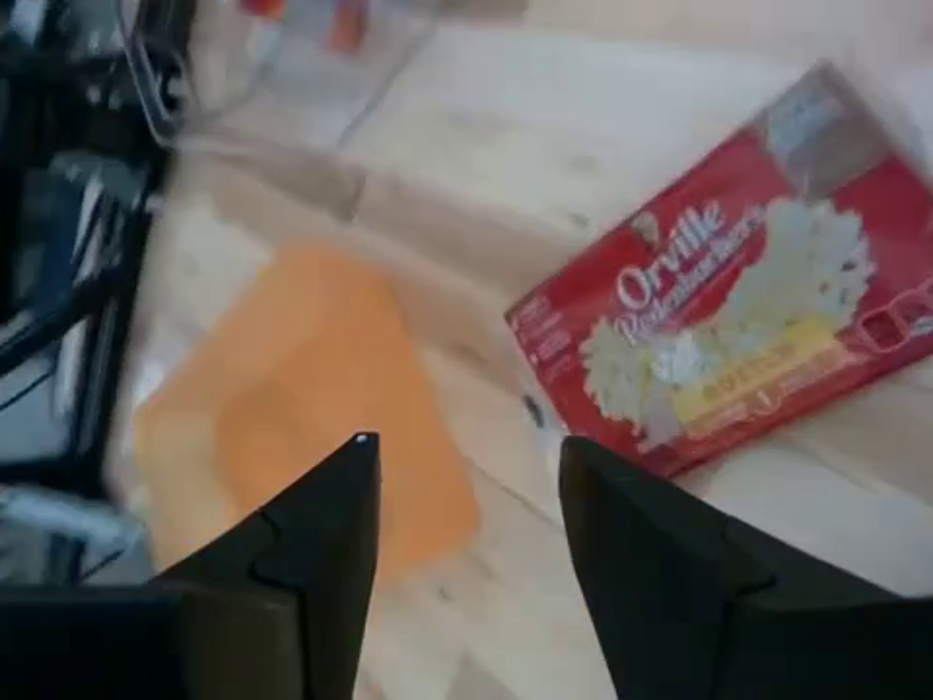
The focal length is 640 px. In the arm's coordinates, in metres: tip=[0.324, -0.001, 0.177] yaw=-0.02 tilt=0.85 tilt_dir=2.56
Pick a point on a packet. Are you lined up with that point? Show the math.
Packet: pixel (772, 331)
Spot straight below the gripper: (774, 421)
Error right in the picture: about 0.001 m
Error up in the picture: about 0.033 m
Picture right, in the arm's axes = (cos(yaw), sin(yaw)) = (cos(-0.02), sin(-0.02)) = (1.000, -0.020)
Picture up, in the arm's axes = (-sin(yaw), cos(yaw)) = (0.020, 1.000)
Move = error right * picture right + error up * picture up = 0.001 * (1.000, -0.020) + 0.033 * (0.020, 1.000) = (0.002, 0.033) m
New position = tip + move = (0.324, -0.001) + (0.002, 0.033) = (0.326, 0.032) m
Length of the move = sqrt(0.002^2 + 0.033^2) = 0.033 m
Lined up (within 0.02 m)? 0.033 >= 0.02, so no
